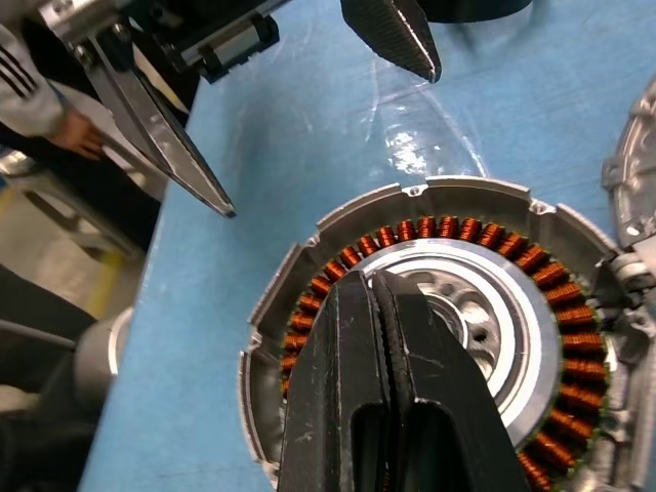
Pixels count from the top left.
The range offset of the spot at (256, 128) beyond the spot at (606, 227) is 10 cm.
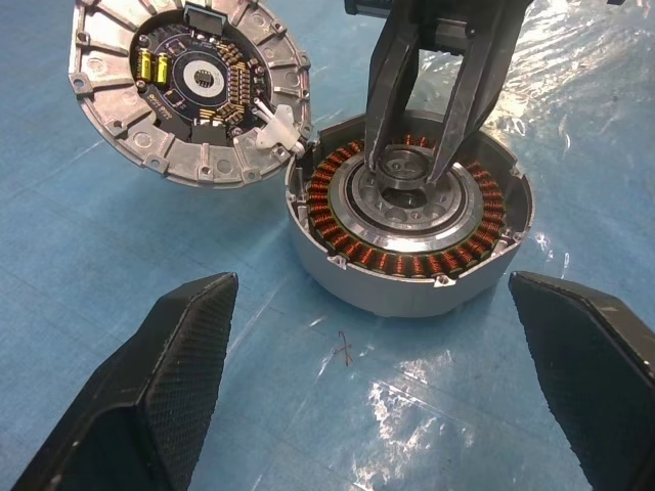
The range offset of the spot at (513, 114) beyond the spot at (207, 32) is 6 cm.
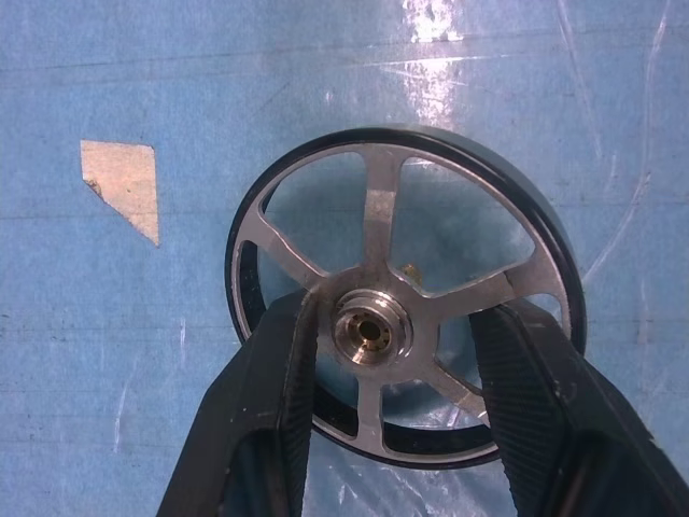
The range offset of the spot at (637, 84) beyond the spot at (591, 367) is 4 cm.
